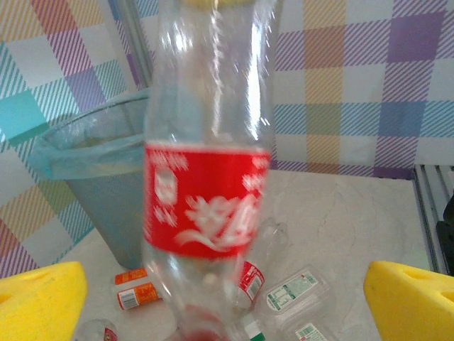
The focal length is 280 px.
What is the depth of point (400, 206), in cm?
57.8
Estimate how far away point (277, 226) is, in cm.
52.4
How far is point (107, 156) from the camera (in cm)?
35.9
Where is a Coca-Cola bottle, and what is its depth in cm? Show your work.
Position in the image: (208, 121)
Endpoints: (144, 163), (266, 171)
Apparent span = sqrt((266 - 144)^2 + (171 - 163)^2) = 122 px
Real span ≈ 5.4 cm
Depth = focal length * real span / apparent span = 280 * 5.4 / 122 = 12.4 cm
